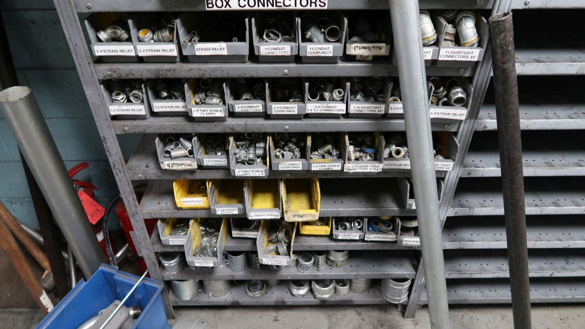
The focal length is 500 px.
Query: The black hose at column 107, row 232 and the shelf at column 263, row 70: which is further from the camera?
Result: the black hose
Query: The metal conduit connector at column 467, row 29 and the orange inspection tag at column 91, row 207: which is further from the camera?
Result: the orange inspection tag
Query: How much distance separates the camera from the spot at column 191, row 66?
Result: ~4.8 feet
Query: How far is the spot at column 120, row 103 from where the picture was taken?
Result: ~5.1 feet
